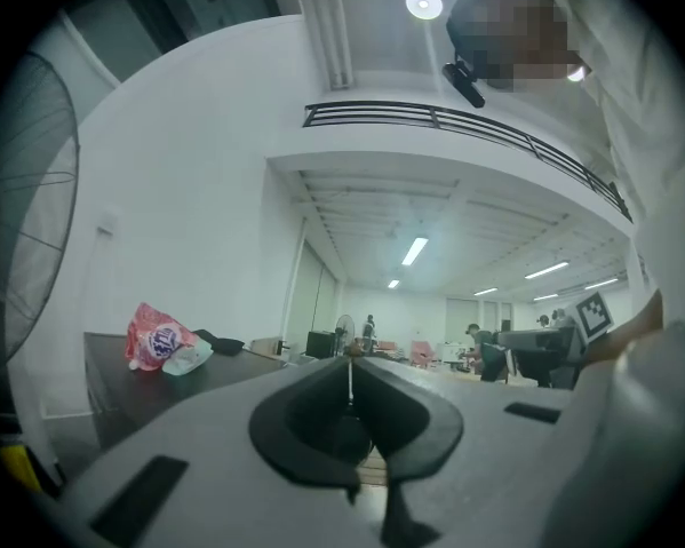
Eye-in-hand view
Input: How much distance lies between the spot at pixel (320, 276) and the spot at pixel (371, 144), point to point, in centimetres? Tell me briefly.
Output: They're about 327 cm apart.
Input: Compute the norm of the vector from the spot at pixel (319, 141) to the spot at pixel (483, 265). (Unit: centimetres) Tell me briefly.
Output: Approximately 439 cm.
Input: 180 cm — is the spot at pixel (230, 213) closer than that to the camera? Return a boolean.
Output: true
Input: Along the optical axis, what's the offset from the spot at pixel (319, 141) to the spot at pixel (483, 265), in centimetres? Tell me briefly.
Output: 215 cm farther.
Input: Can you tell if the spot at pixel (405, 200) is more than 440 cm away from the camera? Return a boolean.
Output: false
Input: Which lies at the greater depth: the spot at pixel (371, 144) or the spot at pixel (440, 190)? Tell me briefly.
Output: That's the spot at pixel (440, 190).
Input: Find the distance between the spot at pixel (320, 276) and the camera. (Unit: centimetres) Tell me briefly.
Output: 422 cm, roughly.
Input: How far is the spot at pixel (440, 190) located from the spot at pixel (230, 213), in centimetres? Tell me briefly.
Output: Just about 223 cm.
